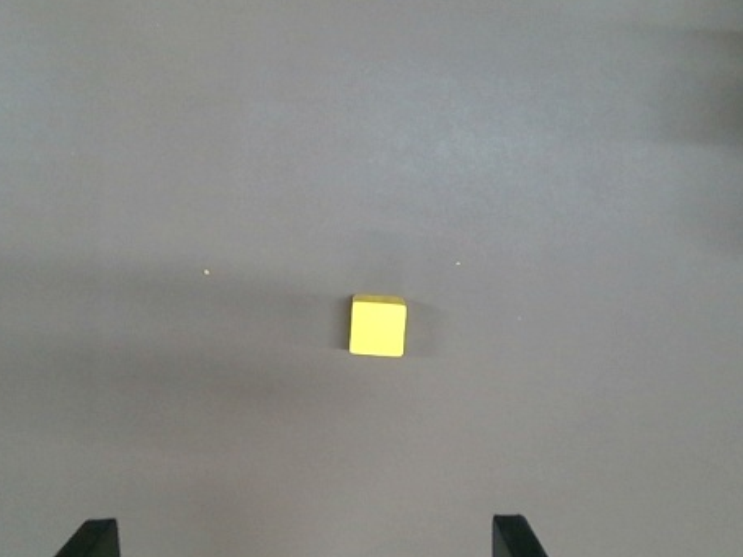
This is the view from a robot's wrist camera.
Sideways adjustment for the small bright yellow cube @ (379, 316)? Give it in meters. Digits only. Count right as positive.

+0.043

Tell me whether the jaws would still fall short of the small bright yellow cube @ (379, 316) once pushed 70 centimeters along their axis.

No.

